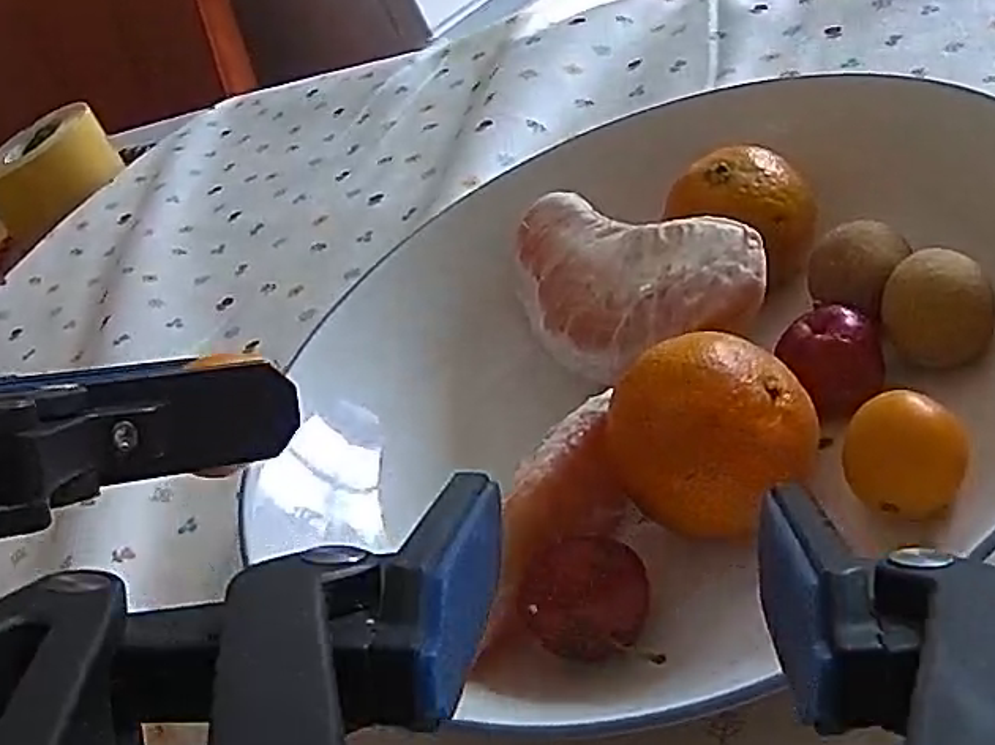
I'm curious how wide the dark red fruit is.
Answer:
0.026 meters
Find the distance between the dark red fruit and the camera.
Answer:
0.219 meters
